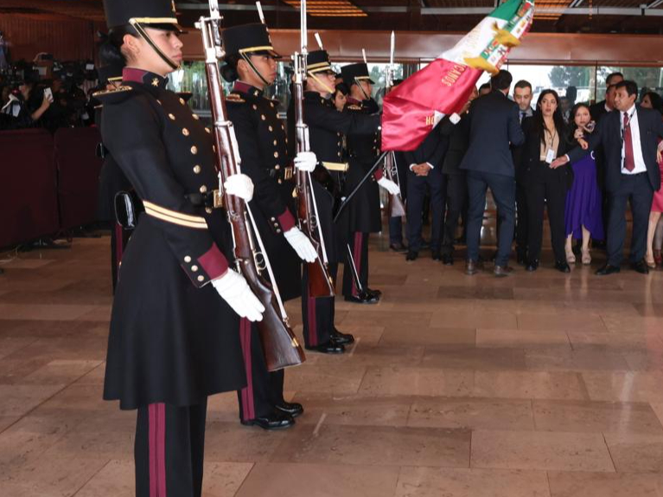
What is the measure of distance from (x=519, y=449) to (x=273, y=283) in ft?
4.86

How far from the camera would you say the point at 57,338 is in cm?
590

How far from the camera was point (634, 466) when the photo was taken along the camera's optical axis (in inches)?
147

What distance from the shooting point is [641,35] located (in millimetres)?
11778

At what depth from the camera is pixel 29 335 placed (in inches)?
235

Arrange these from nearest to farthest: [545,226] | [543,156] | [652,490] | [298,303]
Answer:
[652,490] < [298,303] < [543,156] < [545,226]

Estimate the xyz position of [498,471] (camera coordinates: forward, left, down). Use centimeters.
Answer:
(370, -66, 88)

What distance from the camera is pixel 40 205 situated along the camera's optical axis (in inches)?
375

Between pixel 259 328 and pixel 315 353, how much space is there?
239 cm

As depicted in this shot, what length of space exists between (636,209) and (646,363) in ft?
9.32

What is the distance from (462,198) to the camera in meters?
8.41

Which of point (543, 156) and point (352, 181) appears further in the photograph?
point (543, 156)

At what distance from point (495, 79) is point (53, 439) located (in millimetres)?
5019

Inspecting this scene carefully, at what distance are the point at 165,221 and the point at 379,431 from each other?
1884 millimetres

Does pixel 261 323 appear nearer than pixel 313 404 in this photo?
Yes

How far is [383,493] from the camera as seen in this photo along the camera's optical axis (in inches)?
138

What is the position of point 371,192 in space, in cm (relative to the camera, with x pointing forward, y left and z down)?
(660, -28, -40)

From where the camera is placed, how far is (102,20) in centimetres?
1566

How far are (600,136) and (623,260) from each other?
132 cm

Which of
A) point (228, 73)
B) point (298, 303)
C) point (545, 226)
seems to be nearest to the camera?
point (228, 73)

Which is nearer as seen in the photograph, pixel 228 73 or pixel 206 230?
pixel 206 230

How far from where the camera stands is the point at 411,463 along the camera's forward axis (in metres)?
3.78

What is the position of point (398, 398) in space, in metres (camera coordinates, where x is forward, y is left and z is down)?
(4.62, -0.33, 0.74)
